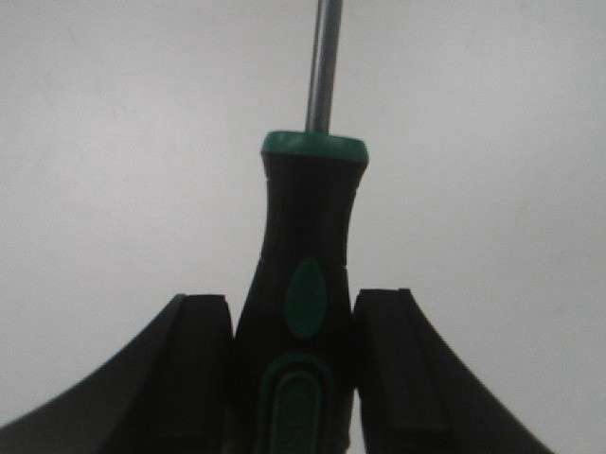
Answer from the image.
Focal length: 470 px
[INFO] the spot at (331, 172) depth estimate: 3.8 inches.
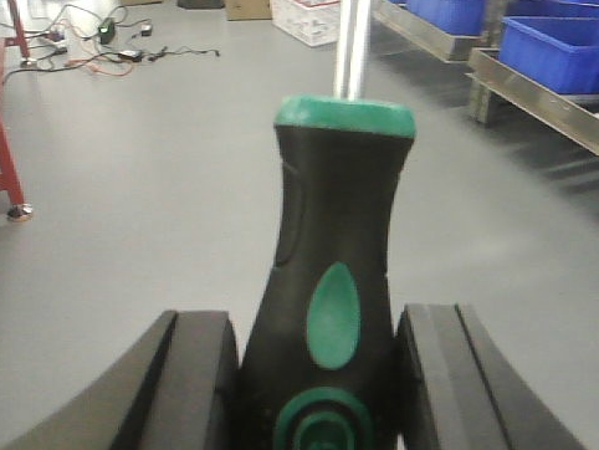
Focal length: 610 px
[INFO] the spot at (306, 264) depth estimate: 4.1 inches.
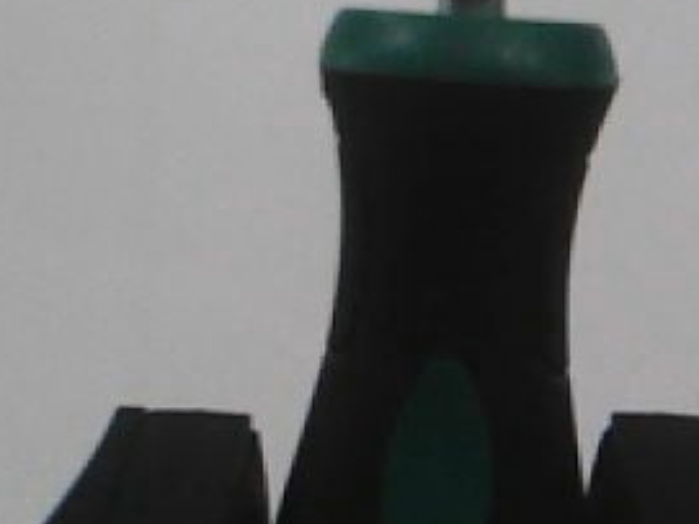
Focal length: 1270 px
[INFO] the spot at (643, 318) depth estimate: 11.8 inches.
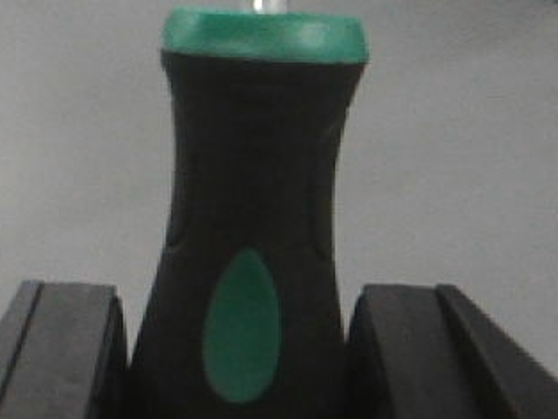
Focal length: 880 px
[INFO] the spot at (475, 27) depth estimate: 91.5 inches.
